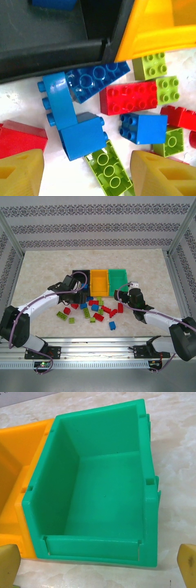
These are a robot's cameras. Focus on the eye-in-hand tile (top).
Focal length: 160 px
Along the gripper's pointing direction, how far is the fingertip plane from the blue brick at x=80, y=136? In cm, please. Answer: 4.8
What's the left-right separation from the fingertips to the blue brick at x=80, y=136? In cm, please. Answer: 0.6 left
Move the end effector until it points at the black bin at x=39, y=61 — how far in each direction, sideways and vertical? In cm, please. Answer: 3.7 left, 4.4 up
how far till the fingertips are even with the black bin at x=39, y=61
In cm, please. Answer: 5.4
